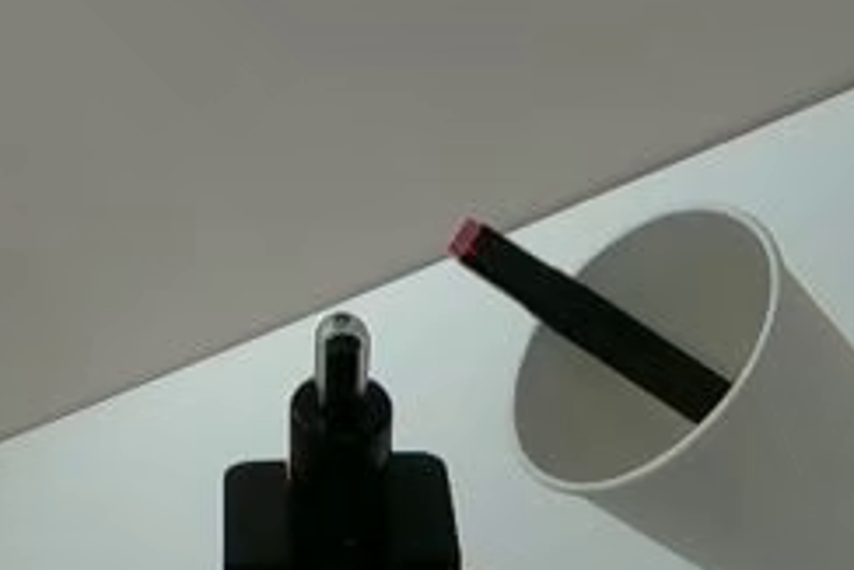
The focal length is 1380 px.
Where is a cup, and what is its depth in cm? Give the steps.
Position in the image: (782, 456)
Opposite edges: (690, 562), (827, 318)
Span in pixels = √((827 − 690)² + (562 − 318)²) = 280 px
True span ≈ 7.5 cm
Distance from the camera = focal length × true span / span in pixels = 1380 × 7.5 / 280 = 37.0 cm
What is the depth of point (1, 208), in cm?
72.1
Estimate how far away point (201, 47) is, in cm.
61.0
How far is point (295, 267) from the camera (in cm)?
71.0
